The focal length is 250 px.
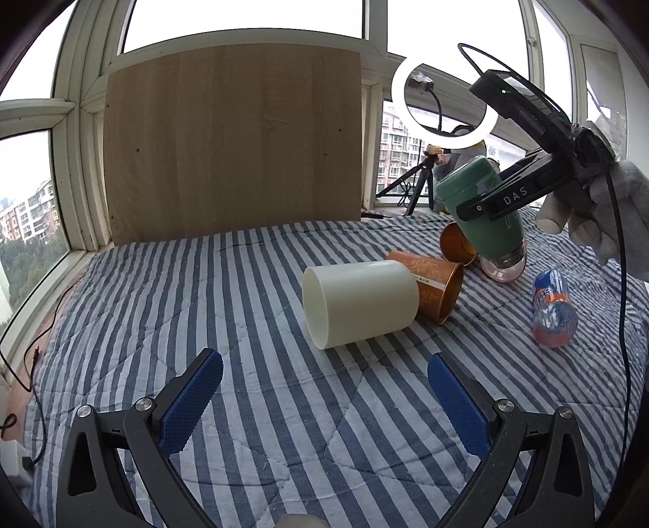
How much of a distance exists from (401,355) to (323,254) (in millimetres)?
209

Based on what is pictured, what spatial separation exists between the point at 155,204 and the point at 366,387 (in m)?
0.480

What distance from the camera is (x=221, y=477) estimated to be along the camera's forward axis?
0.116 meters

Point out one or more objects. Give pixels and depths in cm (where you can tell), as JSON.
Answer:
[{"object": "orange-blue bottle", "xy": [551, 308]}, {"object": "cream cup", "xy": [359, 302], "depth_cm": 20.3}, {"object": "wooden board", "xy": [231, 141], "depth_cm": 39.9}, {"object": "orange patterned cup", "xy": [434, 284], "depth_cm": 23.7}, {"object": "green cup", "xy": [488, 235], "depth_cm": 20.1}]

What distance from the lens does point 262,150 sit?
427mm

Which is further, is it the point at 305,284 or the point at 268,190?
the point at 268,190

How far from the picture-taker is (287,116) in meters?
0.412

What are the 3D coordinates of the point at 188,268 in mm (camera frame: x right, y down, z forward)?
(-206, -13, 334)

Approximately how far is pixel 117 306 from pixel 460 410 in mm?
373

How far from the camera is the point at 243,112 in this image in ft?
1.251

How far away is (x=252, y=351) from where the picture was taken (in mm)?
221

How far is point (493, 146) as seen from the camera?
2.367 ft

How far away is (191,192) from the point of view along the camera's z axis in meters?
0.412

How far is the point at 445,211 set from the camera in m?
0.656

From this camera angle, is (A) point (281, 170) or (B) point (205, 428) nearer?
(B) point (205, 428)

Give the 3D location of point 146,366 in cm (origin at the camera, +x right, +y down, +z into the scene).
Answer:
(-17.3, 8.6, 18.4)

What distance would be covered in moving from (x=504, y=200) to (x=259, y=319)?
259 millimetres

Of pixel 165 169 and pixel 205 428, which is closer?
pixel 205 428
